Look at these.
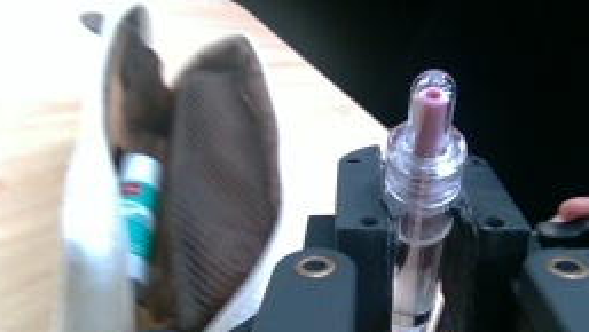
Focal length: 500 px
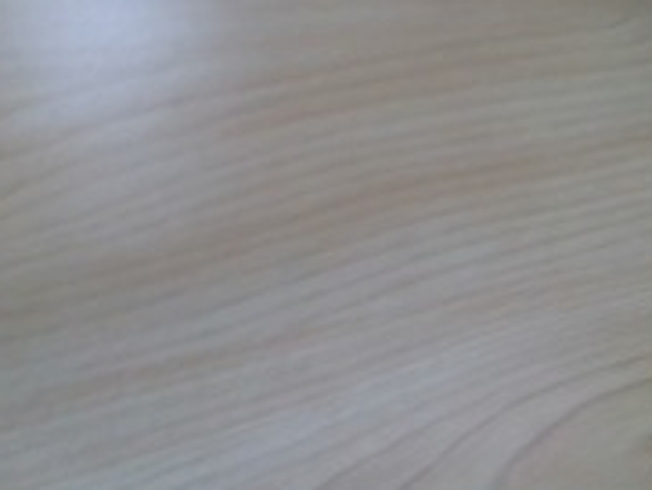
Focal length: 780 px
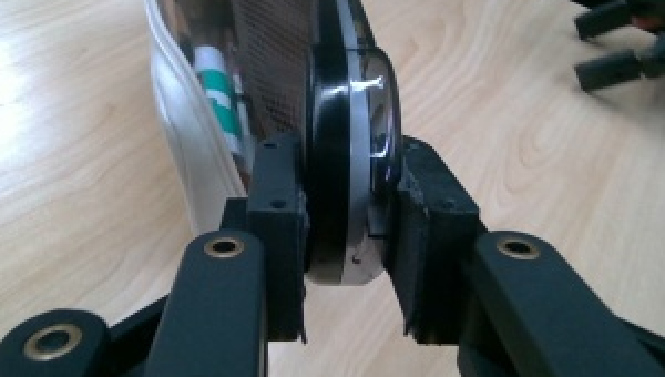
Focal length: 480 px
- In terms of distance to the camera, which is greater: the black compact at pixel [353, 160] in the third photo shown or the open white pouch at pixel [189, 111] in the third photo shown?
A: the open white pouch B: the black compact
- A: the open white pouch
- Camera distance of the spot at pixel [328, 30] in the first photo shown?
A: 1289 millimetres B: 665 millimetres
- A: 1289 millimetres
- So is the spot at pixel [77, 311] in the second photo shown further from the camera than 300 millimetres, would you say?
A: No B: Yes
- A: No
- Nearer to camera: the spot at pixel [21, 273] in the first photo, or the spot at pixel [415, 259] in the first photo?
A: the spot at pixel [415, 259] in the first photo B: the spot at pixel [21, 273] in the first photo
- A: the spot at pixel [415, 259] in the first photo
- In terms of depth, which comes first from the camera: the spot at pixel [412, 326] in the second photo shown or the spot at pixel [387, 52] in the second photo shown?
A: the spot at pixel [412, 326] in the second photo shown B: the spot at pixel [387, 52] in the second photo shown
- A: the spot at pixel [412, 326] in the second photo shown
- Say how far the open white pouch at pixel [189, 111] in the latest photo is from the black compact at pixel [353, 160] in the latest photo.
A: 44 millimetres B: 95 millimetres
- B: 95 millimetres
